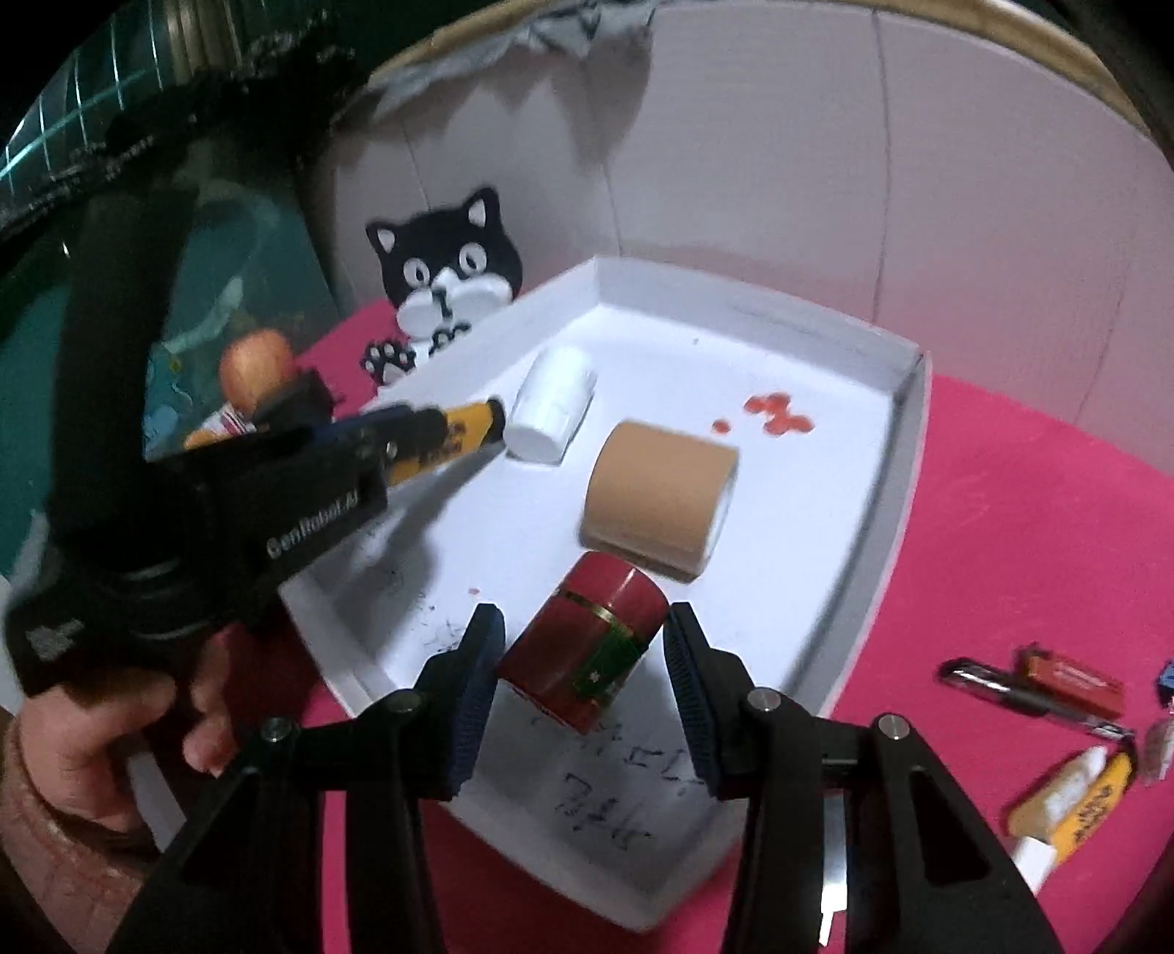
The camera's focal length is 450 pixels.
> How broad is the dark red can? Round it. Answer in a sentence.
My estimate is 0.03 m.
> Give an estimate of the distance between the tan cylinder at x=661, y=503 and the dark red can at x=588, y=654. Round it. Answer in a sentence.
The distance is about 0.07 m.
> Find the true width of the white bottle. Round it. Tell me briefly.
About 0.04 m, judging by the image.
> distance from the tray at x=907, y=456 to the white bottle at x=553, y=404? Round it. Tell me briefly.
Best guess: 0.17 m.
